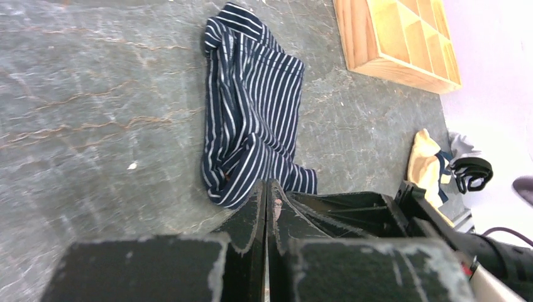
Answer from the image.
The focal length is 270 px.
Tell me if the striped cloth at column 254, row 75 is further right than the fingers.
no
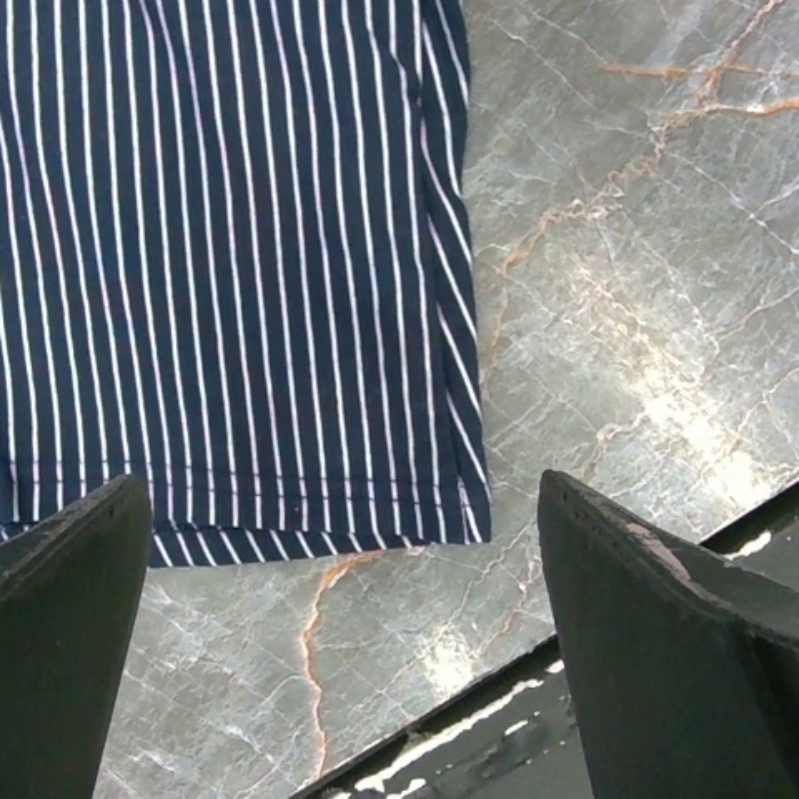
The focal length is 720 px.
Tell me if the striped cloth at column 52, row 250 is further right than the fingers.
no
